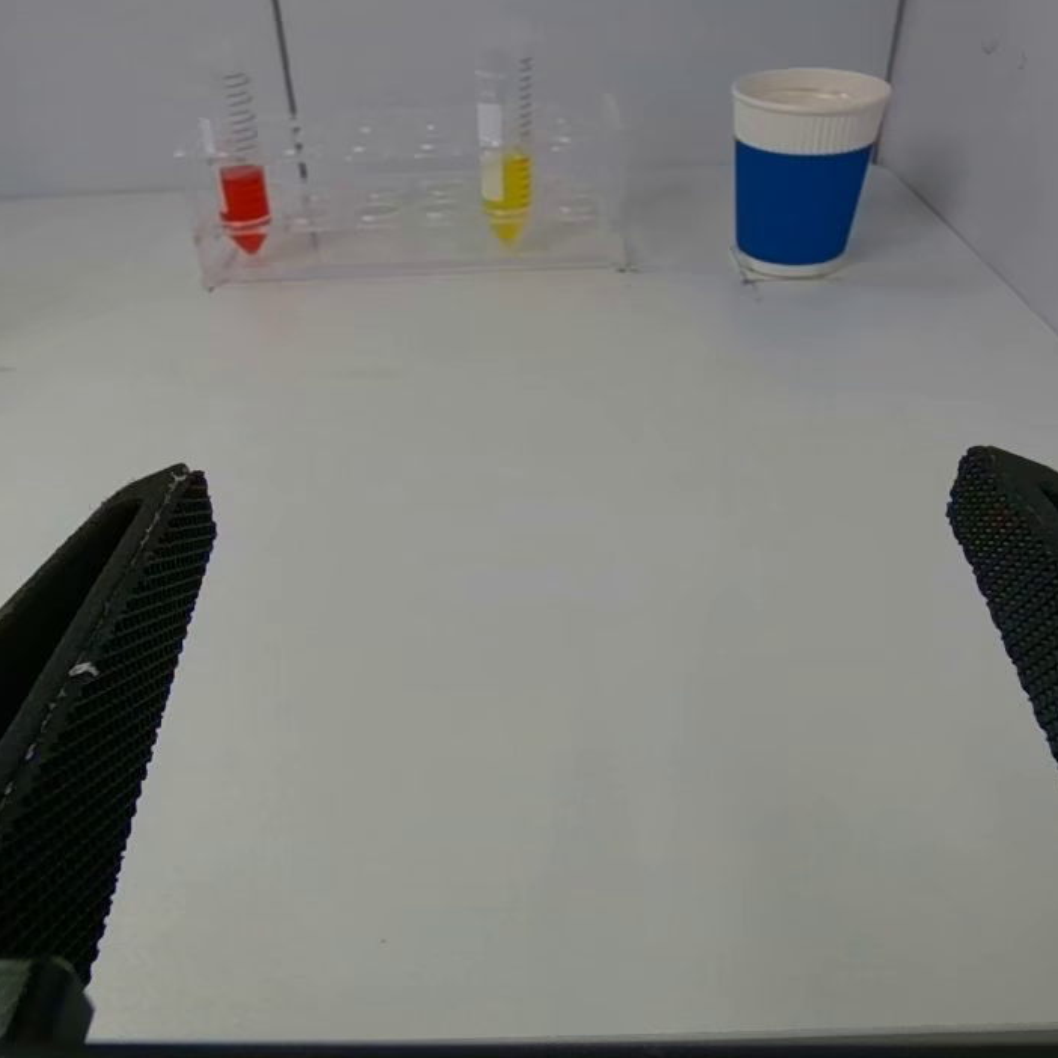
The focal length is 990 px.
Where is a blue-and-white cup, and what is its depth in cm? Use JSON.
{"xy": [810, 110], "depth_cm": 46.4}
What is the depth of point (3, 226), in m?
0.65
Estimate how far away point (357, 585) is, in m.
0.34
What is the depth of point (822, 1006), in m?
0.22
